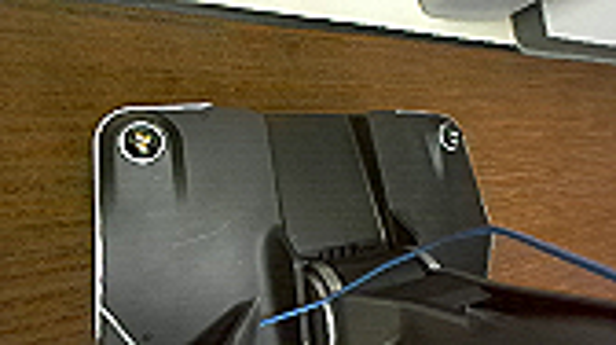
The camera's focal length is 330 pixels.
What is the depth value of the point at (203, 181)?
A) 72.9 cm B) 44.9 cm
B
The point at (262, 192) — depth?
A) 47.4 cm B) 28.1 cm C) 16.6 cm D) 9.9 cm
A
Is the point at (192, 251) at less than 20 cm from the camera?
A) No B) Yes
A
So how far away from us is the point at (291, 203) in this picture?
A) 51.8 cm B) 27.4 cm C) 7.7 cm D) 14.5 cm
A
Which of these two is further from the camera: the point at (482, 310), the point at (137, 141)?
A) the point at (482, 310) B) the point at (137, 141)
B
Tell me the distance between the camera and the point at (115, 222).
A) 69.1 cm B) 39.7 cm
B
